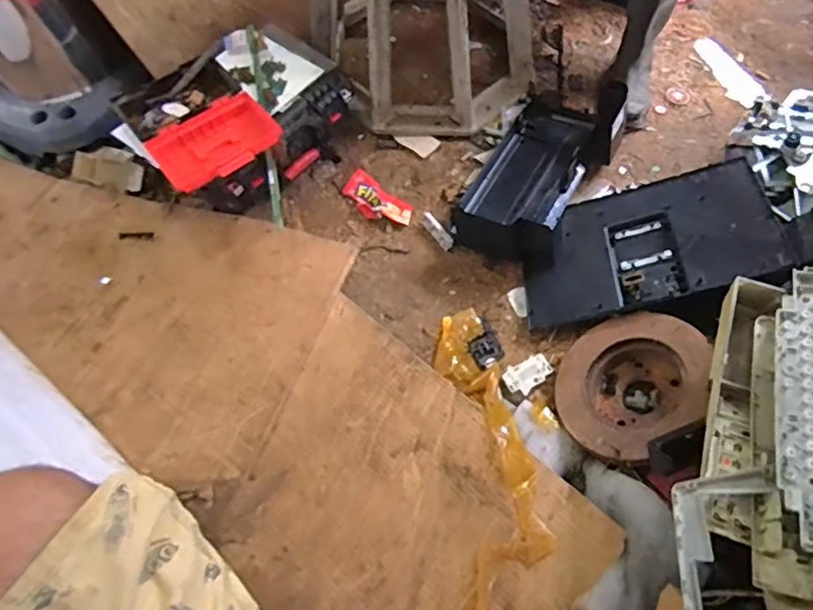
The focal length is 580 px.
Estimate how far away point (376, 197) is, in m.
1.16
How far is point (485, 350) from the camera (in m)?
0.99
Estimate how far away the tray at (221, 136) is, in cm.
102.5
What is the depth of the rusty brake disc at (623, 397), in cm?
90.6
